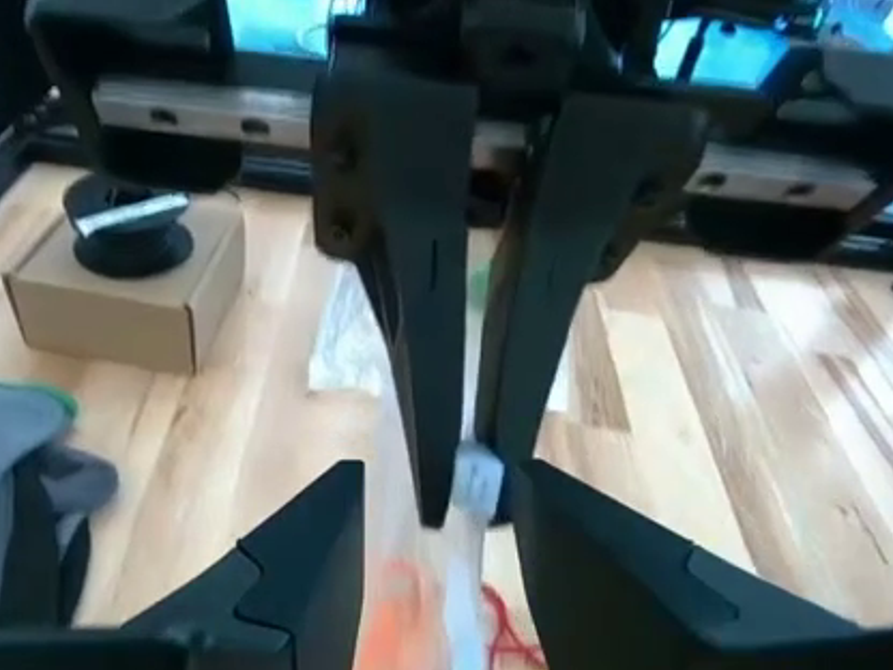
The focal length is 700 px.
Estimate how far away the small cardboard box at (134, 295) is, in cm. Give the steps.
True size ≈ 13.2 cm
Endpoints: (16, 316), (240, 278)
Size in the image = √((240 − 16)² + (316 − 278)²) = 227 px
Depth = focal length × true size / size in the image = 700 × 13.2 / 227 = 40.7 cm
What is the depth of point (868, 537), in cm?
37.2
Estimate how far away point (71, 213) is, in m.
0.368
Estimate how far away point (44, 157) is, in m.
0.565
